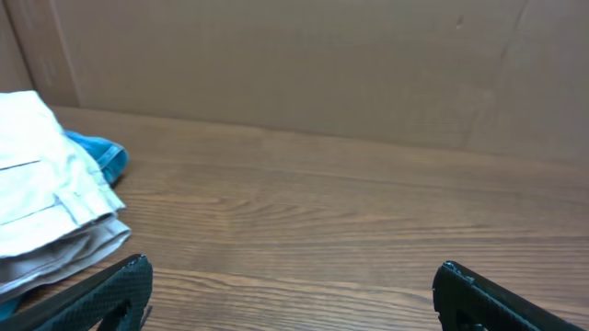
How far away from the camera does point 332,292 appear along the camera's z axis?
0.955 feet

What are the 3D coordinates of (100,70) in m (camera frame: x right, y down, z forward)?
(-0.379, -0.187, 0.578)

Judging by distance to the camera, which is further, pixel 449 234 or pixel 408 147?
pixel 408 147

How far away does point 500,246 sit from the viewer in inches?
14.88

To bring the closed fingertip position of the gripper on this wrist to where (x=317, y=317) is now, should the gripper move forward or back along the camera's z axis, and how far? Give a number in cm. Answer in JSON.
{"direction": "forward", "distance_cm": 17.2}

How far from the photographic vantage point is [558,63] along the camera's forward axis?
543mm

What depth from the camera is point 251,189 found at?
16.77 inches

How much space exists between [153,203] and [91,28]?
15.33 inches

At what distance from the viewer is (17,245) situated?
0.220 meters

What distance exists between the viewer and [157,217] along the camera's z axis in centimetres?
35.5

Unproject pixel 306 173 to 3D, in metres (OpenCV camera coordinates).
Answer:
(0.019, 0.011, 0.484)

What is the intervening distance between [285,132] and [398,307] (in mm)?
406

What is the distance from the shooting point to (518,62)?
54.4 centimetres

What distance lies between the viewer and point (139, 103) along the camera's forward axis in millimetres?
608

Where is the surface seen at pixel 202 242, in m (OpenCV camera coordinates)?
(-0.102, 0.084, 0.330)

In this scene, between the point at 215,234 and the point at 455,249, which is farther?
the point at 455,249

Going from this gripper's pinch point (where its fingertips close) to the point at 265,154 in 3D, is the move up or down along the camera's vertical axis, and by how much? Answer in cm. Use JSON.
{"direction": "up", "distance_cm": 5.3}

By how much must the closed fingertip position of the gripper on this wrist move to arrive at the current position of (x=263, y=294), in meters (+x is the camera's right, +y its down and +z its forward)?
(-0.029, 0.088, 0.186)

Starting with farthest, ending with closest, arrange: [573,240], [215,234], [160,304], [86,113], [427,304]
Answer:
[86,113] → [573,240] → [215,234] → [427,304] → [160,304]

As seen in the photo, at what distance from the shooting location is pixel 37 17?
53.3 centimetres

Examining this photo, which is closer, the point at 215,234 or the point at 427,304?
the point at 427,304

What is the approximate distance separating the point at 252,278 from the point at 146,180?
225 millimetres

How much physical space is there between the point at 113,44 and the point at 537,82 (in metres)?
0.802

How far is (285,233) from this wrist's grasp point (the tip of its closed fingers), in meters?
0.265

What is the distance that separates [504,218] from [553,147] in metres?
0.333

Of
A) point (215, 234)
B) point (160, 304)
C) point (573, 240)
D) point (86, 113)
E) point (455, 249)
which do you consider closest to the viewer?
point (160, 304)

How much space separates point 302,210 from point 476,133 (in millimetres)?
446
